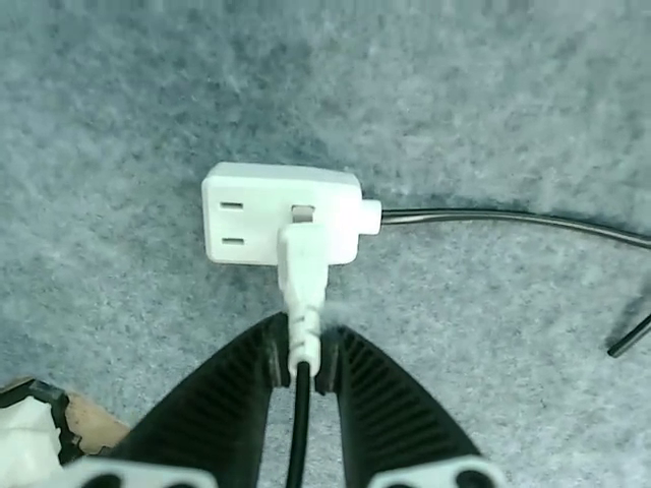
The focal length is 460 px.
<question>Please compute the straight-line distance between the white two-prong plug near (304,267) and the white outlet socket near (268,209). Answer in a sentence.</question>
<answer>The actual distance between the white two-prong plug near (304,267) and the white outlet socket near (268,209) is close to 26 millimeters.</answer>
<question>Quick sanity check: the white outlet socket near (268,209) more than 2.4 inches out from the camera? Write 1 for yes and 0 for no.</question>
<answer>1</answer>
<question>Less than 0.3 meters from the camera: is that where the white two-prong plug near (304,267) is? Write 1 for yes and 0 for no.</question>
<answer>1</answer>
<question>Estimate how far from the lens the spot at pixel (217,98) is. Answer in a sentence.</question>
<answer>Measured from the camera, the spot at pixel (217,98) is 142 millimeters away.</answer>
